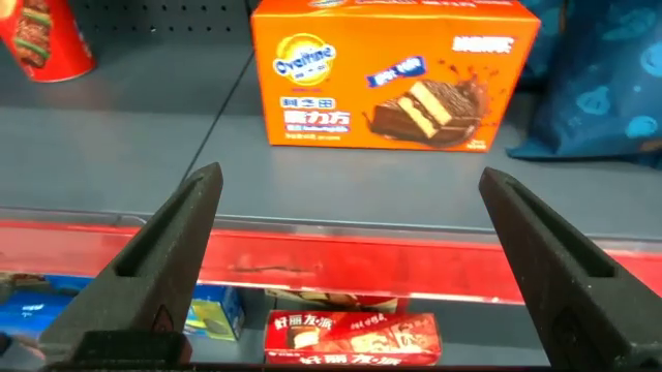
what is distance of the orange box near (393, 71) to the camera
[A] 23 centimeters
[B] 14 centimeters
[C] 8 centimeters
A
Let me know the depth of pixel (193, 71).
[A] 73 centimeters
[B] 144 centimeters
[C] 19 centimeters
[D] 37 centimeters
D
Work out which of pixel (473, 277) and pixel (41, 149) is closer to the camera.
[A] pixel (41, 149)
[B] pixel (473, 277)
B
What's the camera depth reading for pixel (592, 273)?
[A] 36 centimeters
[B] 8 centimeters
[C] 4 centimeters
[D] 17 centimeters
B
